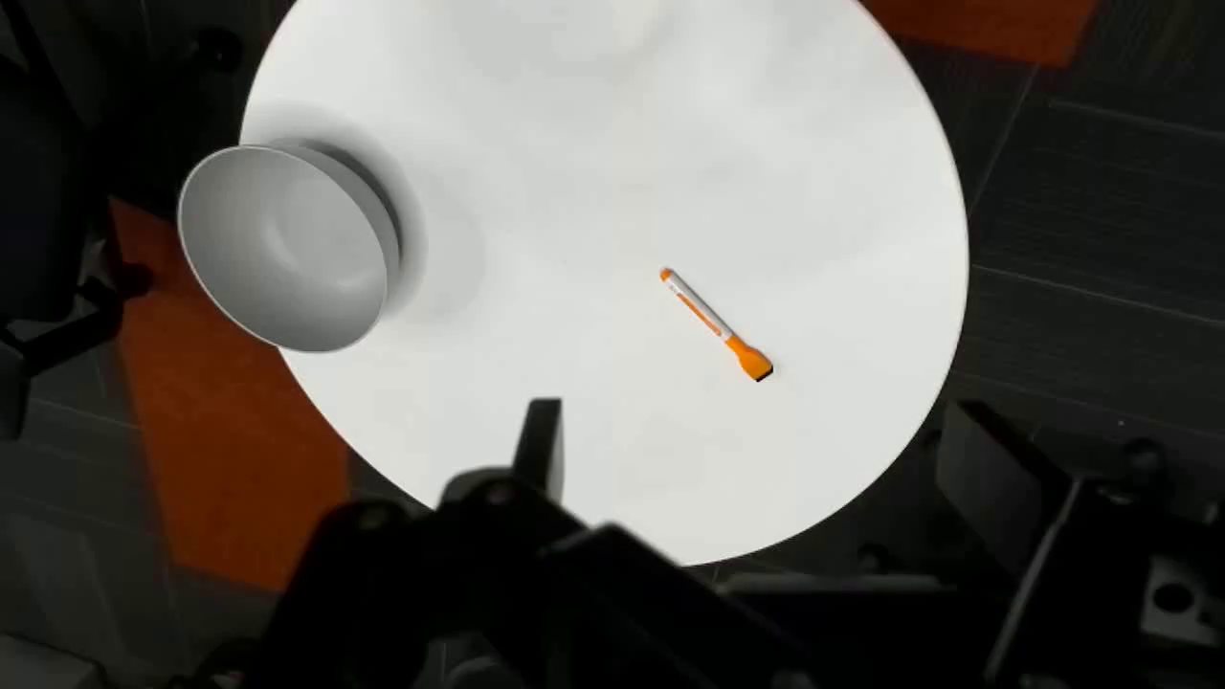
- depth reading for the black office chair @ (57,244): 1098 millimeters.
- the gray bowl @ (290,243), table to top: 50 millimeters.
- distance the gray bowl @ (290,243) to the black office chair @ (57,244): 755 millimeters.
